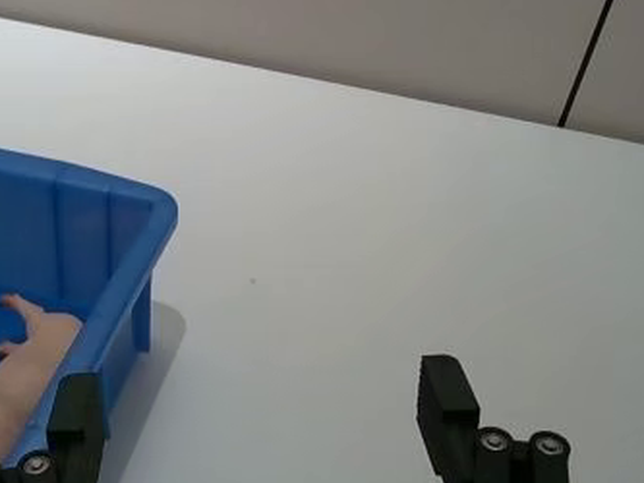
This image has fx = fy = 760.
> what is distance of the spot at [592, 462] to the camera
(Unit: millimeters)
328
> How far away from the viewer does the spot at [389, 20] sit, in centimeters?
51.1
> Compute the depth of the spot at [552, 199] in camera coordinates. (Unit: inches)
18.3
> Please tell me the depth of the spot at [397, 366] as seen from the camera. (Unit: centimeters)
35.0
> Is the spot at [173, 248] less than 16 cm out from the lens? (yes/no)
no
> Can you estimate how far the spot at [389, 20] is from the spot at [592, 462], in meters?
0.307
